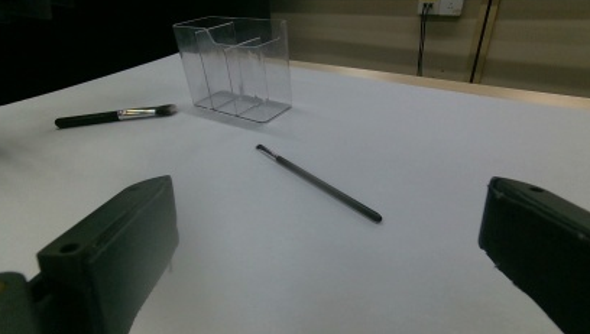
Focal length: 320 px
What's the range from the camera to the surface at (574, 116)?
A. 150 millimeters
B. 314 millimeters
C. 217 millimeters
B.
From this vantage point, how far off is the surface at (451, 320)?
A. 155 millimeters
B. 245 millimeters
A.
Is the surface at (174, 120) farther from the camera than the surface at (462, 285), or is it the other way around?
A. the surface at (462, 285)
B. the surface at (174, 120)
B.
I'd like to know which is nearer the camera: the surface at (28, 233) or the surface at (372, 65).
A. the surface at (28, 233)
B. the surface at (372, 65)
A.
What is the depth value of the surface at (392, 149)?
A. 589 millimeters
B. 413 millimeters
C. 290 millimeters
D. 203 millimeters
C.
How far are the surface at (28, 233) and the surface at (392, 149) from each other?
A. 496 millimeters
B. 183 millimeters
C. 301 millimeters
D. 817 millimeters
C.
